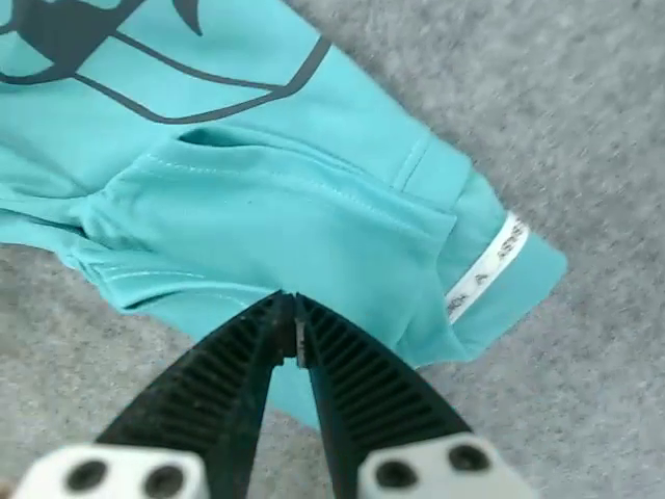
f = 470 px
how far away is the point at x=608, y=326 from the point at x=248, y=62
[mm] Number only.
193
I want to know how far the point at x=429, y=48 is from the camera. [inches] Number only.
6.5
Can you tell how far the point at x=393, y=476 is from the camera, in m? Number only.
0.077
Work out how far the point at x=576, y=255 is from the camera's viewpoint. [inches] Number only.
7.9
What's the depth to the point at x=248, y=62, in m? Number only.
0.165
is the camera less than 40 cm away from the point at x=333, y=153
Yes
